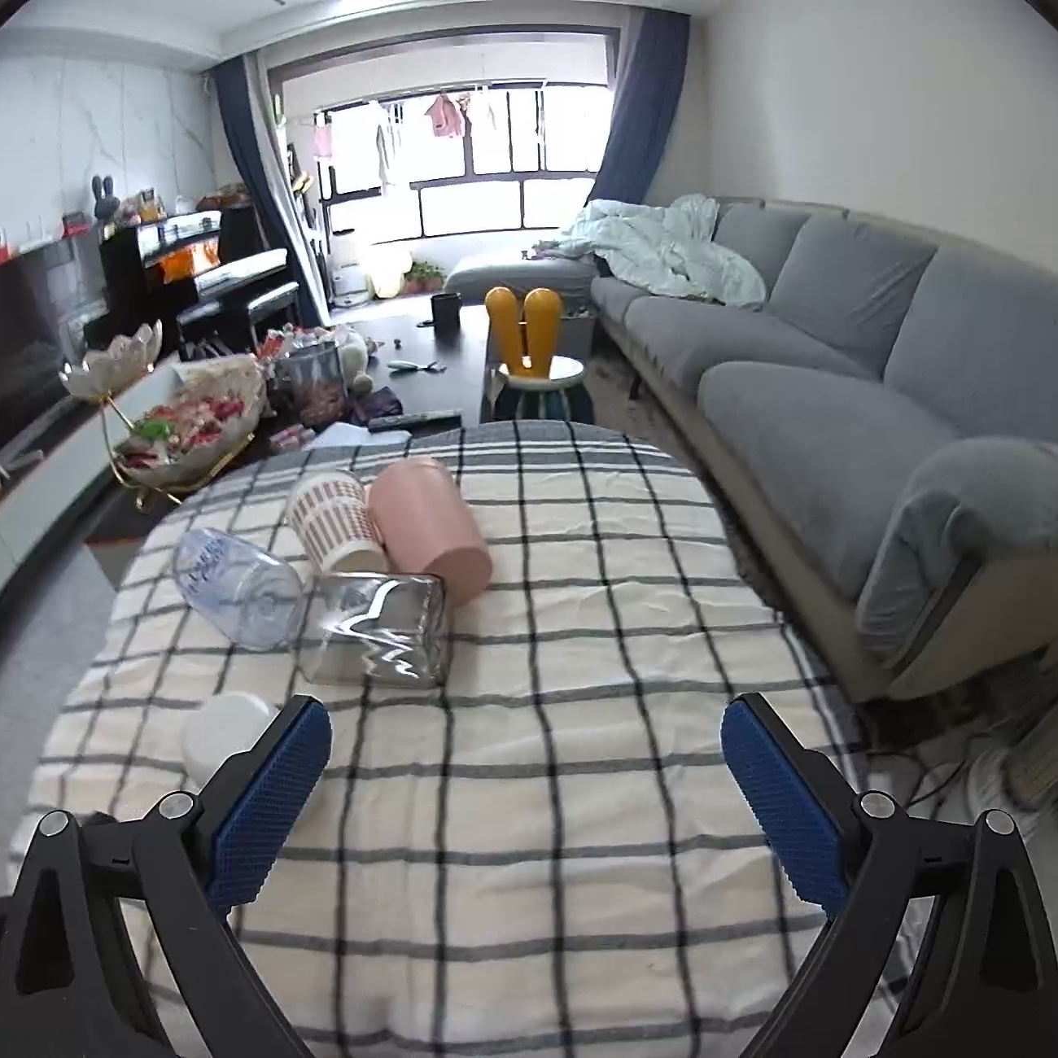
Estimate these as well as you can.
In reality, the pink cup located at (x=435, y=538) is 65 millimeters wide.
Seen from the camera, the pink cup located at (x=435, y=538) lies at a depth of 326 millimeters.
